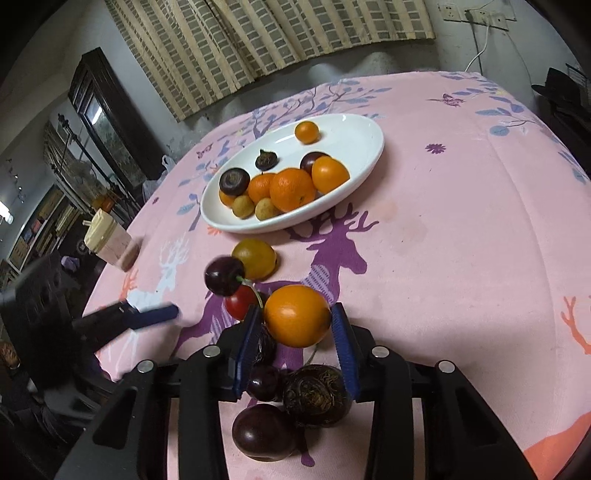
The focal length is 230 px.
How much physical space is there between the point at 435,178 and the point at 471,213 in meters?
0.06

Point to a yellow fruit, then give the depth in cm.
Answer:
(255,259), 19.3 cm

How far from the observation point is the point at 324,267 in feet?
0.62

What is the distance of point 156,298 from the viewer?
26.4cm

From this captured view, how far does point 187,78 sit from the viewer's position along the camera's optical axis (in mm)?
843

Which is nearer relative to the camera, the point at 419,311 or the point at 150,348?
the point at 419,311

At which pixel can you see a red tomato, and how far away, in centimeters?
(240,305), 17.4 centimeters

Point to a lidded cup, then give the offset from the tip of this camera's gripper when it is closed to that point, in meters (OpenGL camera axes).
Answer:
[109,240], offset (-0.353, 0.057, -0.191)

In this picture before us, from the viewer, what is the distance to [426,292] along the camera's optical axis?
0.453 ft

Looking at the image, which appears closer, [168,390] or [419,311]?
[168,390]

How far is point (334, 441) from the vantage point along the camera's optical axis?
104mm

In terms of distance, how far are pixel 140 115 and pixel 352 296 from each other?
1856 mm

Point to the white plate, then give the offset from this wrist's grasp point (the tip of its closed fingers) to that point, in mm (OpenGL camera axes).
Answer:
(369, 163), offset (67, 119, -63)

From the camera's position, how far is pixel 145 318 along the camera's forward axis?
0.551 ft

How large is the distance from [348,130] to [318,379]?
31.4 cm

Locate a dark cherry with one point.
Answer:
[224, 275]

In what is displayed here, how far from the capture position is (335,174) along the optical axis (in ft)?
0.64

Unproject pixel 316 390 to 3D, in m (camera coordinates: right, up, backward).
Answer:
(0.011, -0.080, -0.113)

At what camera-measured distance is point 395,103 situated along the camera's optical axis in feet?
1.07

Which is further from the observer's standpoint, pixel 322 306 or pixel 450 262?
pixel 450 262

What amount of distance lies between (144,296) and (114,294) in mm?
144

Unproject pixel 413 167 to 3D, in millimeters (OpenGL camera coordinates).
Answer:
(127, 92, -212)
